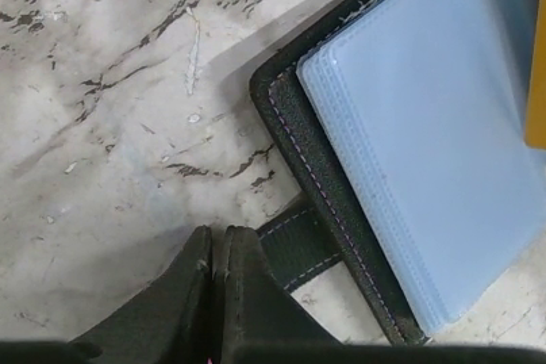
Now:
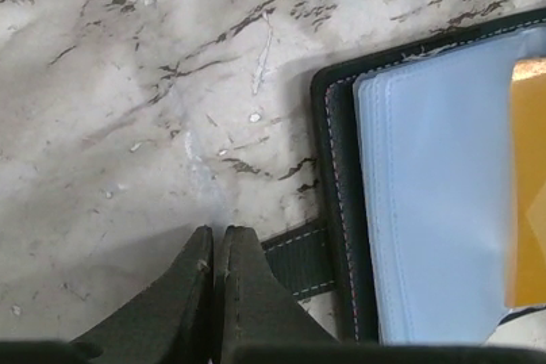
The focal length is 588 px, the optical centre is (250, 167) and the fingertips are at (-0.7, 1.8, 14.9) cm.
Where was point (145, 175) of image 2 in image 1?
[86, 194]
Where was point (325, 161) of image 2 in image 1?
[285, 147]
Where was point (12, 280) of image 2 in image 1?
out of view
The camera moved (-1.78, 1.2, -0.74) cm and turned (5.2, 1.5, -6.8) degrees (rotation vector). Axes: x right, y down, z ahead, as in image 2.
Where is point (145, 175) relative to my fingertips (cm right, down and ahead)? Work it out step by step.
In image 1: (86, 194)
Lens distortion: small
With the camera's turn undone = (86, 194) rotated by (-5.2, -1.5, 6.8) degrees = (63, 227)
Shift in x = 63 - 145 = -82 px
Pixels from centre = 63 - 250 = -187 px
Depth = (focal length * move right - pixels from centre * move ahead) / shift = (588 * (-1.78) - (-187) * (-0.74)) / (-82) = (-1046.64 - 138.38) / (-82) = -1185.02 / (-82) = 14.5 cm
Right of the camera = (x - centre x) * depth / focal length = (145 - 250) * 14.5 / 588 = -2.6 cm
Down from the camera = (y - centre y) * depth / focal length = (175 - 167) * 14.5 / 588 = 0.2 cm
Offset = (right, down, depth) - fingertips = (-2.6, 0.2, 14.5) - (-0.7, 1.8, 14.9) = (-1.9, -1.6, -0.4) cm
Between the fingers? maybe
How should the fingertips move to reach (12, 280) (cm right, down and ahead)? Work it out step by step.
In image 1: out of view, so can't triangulate
Depth ~ 13.5 cm
Right of the camera = (x - centre x) * depth / focal length = (12 - 250) * 13.5 / 588 = -5.5 cm
Down from the camera = (y - centre y) * depth / focal length = (280 - 167) * 13.5 / 588 = 2.6 cm
Offset = (right, down, depth) - fingertips = (-5.5, 2.6, 13.5) - (-0.7, 1.8, 14.9) = (-4.8, 0.8, -1.4) cm
Between the fingers? maybe
